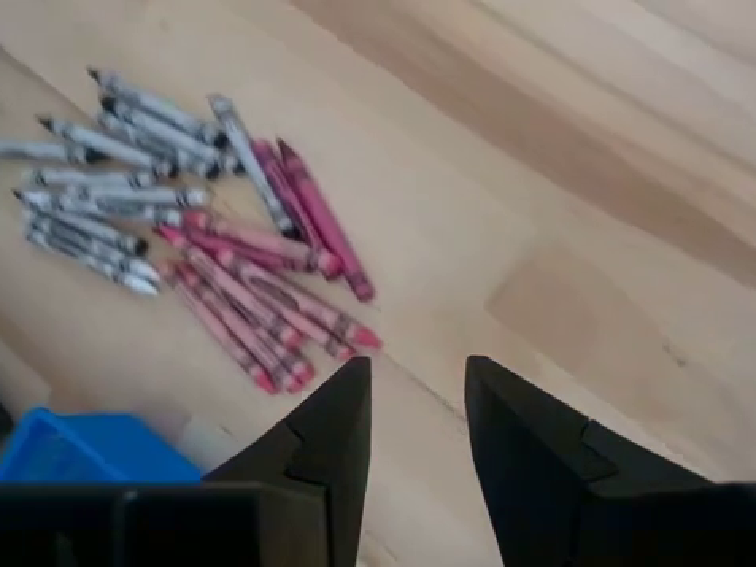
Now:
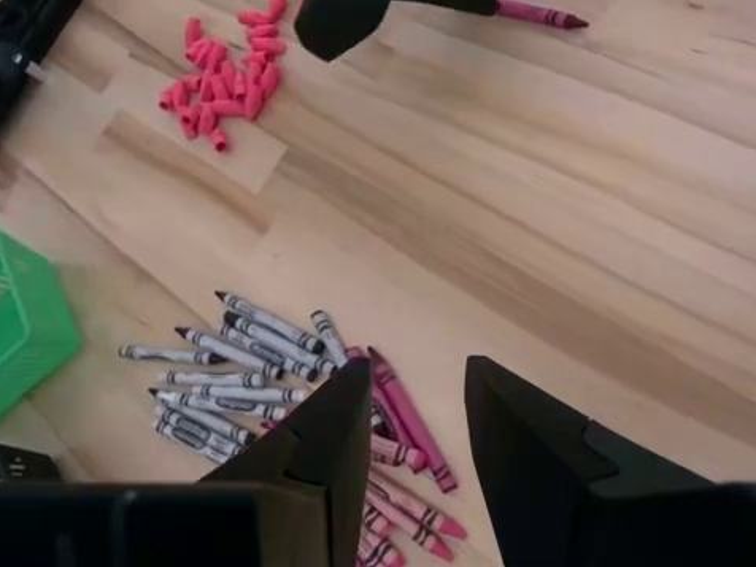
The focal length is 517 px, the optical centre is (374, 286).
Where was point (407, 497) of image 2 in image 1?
[318, 306]
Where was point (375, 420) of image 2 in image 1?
[285, 223]
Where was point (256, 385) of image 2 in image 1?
[145, 184]
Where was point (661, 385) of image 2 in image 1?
[602, 188]
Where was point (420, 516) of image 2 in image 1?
[331, 326]
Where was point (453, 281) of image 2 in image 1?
[382, 63]
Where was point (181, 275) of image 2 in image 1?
[42, 48]
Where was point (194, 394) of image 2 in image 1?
[69, 195]
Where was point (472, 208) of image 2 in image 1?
out of view
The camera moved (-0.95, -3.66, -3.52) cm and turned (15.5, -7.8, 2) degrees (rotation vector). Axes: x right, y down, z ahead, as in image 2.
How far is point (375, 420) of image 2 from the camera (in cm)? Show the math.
Same point in image 1: (285, 223)
Lens distortion: small
With the camera's turn undone = (285, 223) rotated by (-15.5, 7.8, -2) degrees = (357, 366)
Disparity in y = 366 - 420 = -54 px
Pixels from centre = 366 - 286 = 80 px
Depth = (focal length * move down - pixels from centre * move ahead) / disparity = (517 * (-3.66) - 80 * (-3.52)) / (-54) = (-1892.22 - (-281.6)) / (-54) = -1610.62 / (-54) = 29.8 cm
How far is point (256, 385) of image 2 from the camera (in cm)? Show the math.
Same point in image 1: (145, 184)
Lens distortion: small
With the camera's turn undone = (145, 184) rotated by (-15.5, 7.8, -2) degrees = (227, 333)
Disparity in y = 333 - 385 = -52 px
Pixels from centre = 333 - 286 = 47 px
Depth = (focal length * move down - pixels from centre * move ahead) / disparity = (517 * (-3.66) - 47 * (-3.52)) / (-52) = (-1892.22 - (-165.44)) / (-52) = -1726.78 / (-52) = 33.2 cm
